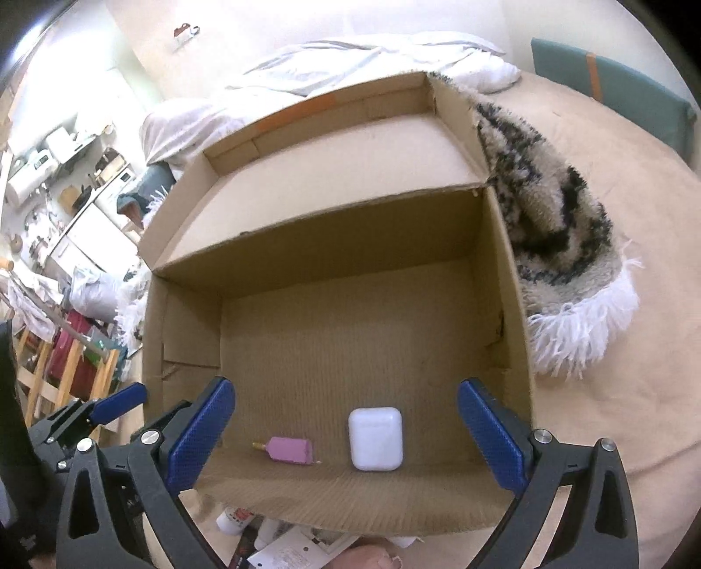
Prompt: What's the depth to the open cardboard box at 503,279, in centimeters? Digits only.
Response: 12.5

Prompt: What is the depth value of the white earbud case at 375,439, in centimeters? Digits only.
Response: 18.8

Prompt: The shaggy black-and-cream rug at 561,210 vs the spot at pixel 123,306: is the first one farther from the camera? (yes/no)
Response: no

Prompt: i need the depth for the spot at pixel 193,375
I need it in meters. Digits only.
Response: 0.238

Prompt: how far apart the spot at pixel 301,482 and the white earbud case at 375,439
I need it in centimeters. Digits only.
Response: 6.8

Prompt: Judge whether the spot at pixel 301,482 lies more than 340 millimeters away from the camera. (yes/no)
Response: no

